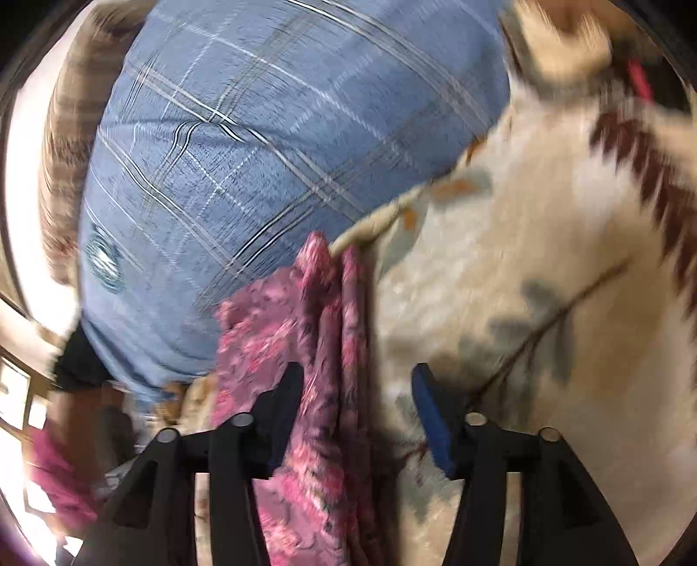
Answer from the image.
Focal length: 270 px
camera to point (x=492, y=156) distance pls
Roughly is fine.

17 centimetres or so.

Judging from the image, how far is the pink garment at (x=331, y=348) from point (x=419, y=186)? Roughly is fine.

Close to 17 centimetres.

